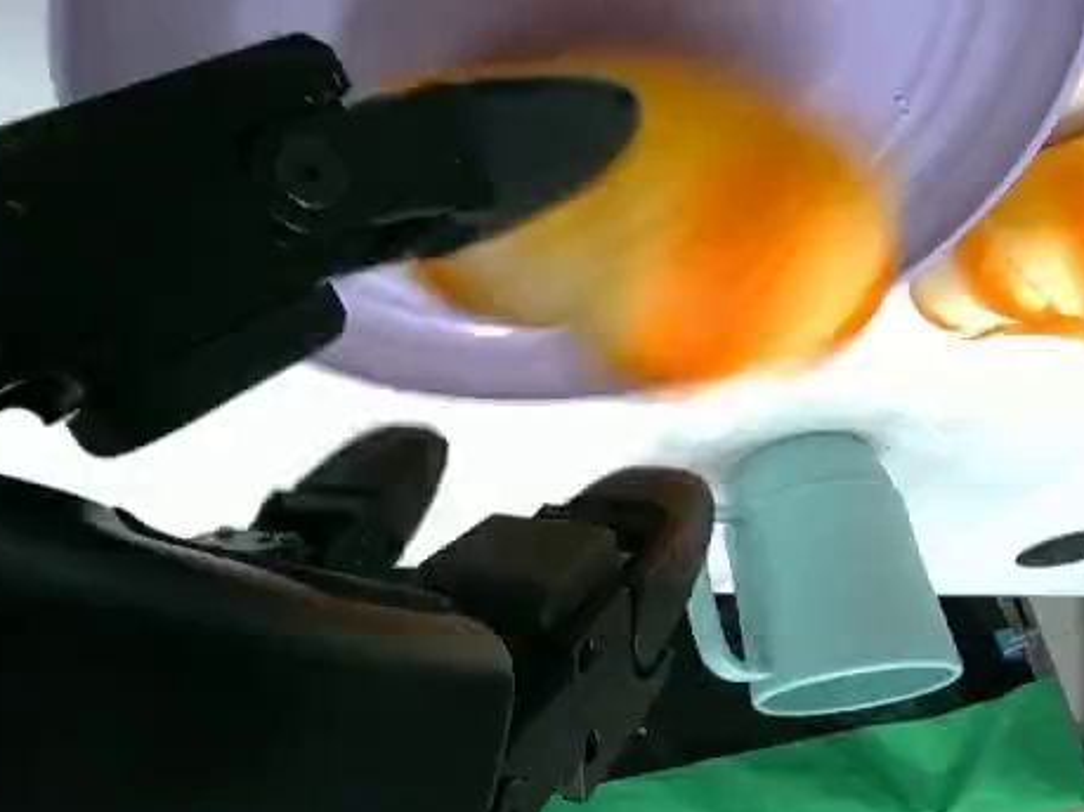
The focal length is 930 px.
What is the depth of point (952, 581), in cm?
56.3
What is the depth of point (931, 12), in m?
0.184
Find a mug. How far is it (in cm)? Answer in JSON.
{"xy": [844, 621], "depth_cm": 32.4}
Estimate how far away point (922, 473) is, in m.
0.413
